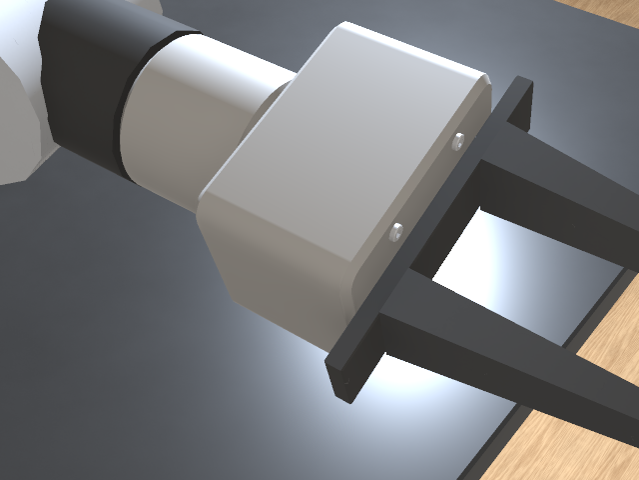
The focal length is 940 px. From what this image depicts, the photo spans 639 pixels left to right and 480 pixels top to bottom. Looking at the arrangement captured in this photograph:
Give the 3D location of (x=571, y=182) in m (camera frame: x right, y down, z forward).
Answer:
(0.071, -0.016, 0.264)

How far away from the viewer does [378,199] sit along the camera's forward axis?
0.248m

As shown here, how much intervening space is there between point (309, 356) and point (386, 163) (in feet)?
0.876

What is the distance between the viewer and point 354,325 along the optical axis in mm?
250

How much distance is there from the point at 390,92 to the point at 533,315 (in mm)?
291

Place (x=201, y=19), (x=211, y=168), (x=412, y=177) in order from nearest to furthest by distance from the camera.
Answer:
(x=412, y=177) → (x=211, y=168) → (x=201, y=19)

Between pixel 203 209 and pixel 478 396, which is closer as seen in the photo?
pixel 203 209

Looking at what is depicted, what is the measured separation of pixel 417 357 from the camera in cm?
26.2

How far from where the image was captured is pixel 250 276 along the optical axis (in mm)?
271

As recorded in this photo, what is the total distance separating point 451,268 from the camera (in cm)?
55.5

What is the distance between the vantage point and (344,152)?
258 millimetres

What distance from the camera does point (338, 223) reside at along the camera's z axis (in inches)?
9.69

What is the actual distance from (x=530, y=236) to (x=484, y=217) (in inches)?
1.23

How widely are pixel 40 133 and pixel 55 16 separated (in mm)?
38

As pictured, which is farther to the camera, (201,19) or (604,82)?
(201,19)

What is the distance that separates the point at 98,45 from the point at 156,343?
248mm

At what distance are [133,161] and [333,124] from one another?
70 mm

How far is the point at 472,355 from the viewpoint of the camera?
24.4 cm

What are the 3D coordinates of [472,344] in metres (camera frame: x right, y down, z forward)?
(0.039, 0.027, 0.242)

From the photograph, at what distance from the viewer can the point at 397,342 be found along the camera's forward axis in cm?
26.0

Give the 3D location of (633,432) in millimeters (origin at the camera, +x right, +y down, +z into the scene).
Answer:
(79, 48, 236)

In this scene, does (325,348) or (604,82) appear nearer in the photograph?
(325,348)

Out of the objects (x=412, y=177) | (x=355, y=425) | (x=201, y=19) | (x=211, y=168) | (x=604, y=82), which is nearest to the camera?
(x=412, y=177)
